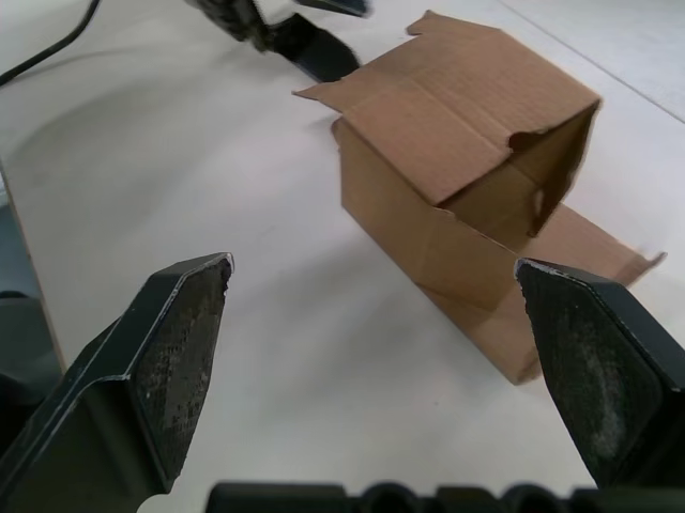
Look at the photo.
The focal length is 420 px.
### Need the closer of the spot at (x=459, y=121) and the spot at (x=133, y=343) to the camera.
The spot at (x=133, y=343)

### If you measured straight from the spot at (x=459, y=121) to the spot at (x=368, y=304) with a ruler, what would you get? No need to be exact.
4 inches

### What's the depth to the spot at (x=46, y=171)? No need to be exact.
10 inches

